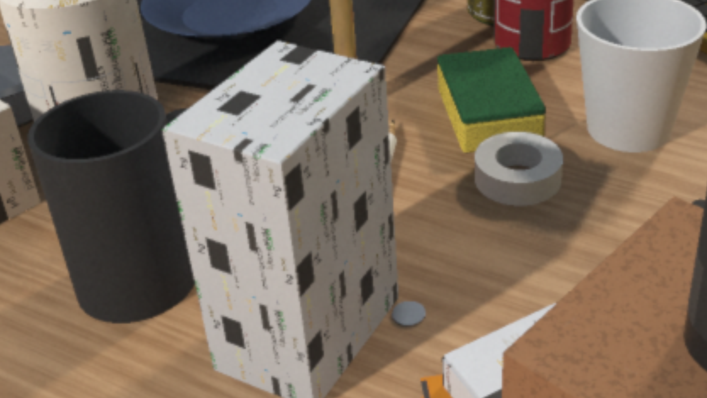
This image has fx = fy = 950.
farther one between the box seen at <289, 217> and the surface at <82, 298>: The surface at <82, 298>.
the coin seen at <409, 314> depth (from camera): 554 mm.
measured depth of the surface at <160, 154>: 526 mm.
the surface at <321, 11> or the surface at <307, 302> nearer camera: The surface at <307, 302>.
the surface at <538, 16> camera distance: 747 mm.
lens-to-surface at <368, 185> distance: 491 mm.
